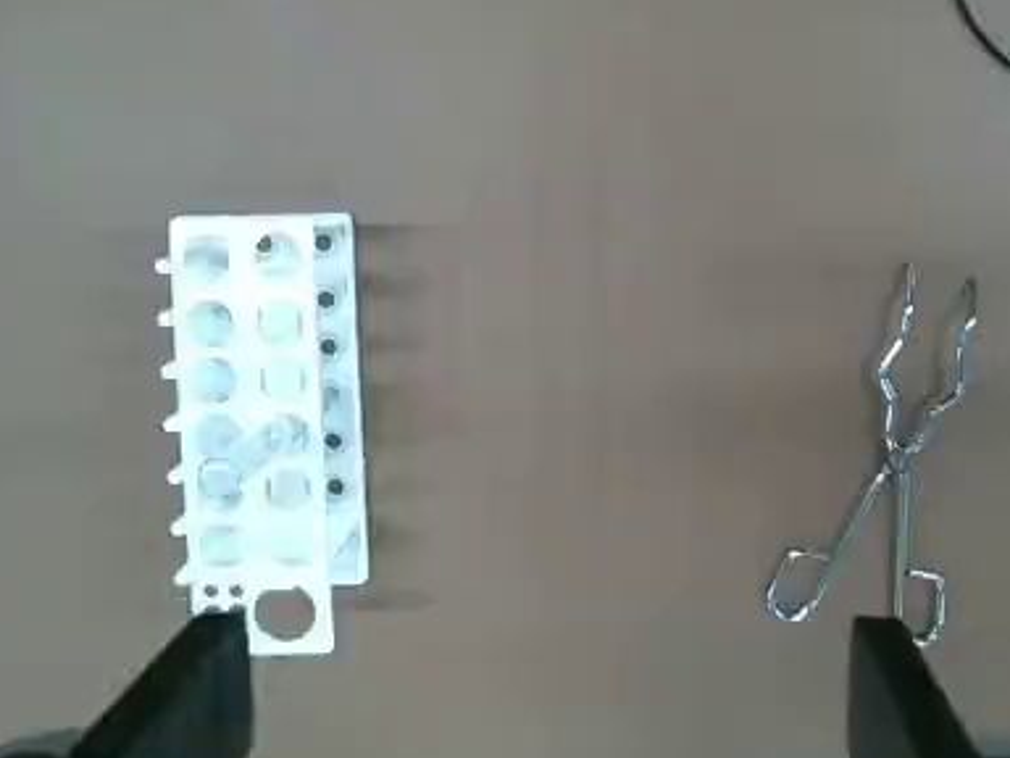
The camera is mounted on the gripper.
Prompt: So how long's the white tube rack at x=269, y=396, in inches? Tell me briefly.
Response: The longest measurement of the white tube rack at x=269, y=396 is around 8.8 in.

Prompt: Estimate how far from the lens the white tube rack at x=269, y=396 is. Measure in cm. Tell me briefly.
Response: In this image, the depth of the white tube rack at x=269, y=396 is roughly 50.4 cm.

